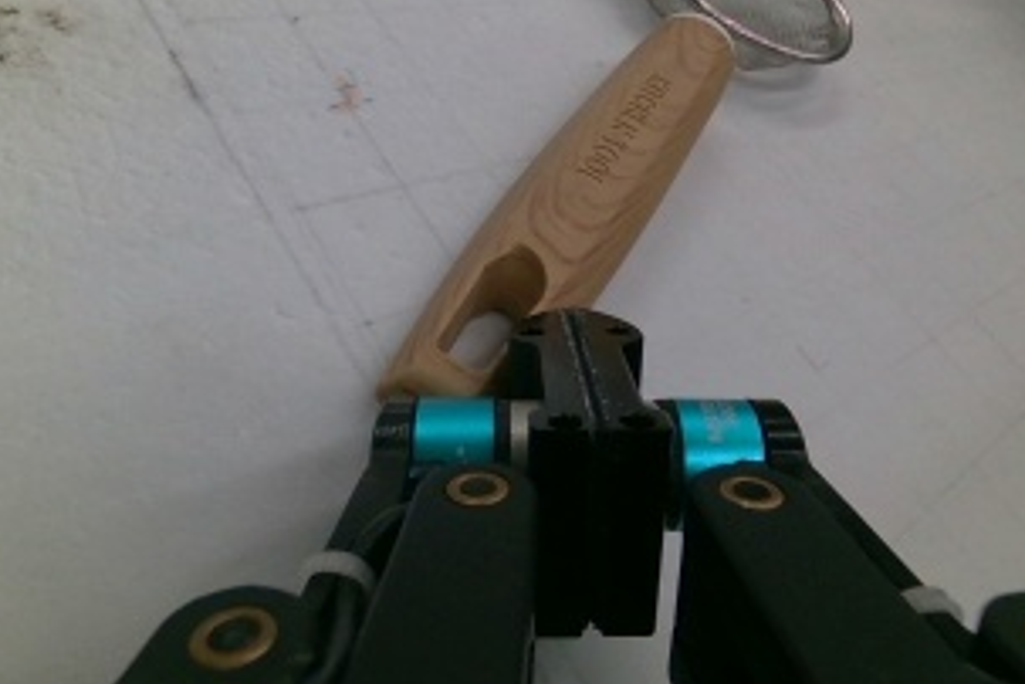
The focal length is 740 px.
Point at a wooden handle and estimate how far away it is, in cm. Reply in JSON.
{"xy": [539, 262], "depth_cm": 10.3}
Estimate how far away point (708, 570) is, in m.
0.064
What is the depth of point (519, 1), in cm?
18.2
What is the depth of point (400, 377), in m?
0.105
